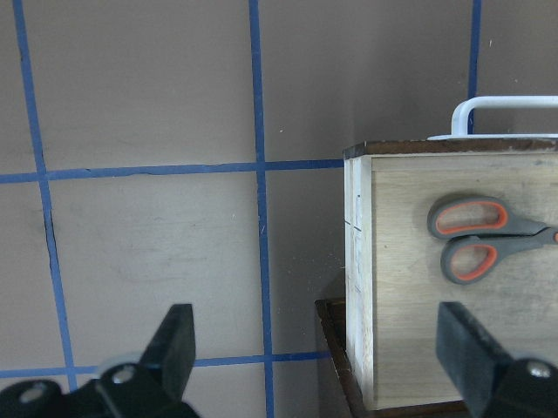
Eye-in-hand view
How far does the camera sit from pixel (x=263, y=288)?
roughly 19.1 inches
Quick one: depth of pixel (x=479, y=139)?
roughly 11.4 inches
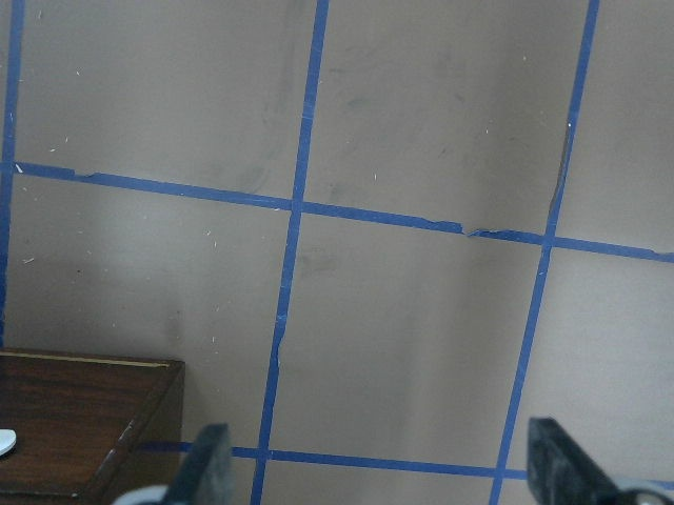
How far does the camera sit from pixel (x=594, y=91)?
roughly 17.4 inches
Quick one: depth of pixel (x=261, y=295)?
roughly 17.5 inches
